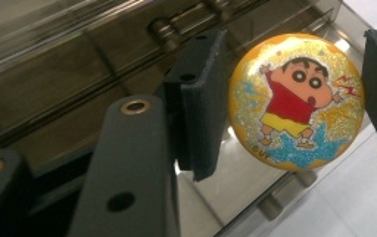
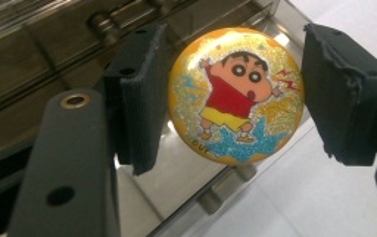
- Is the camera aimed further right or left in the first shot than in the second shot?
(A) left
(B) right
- A
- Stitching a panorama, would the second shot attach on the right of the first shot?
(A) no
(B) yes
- B
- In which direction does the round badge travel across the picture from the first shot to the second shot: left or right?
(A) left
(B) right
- A
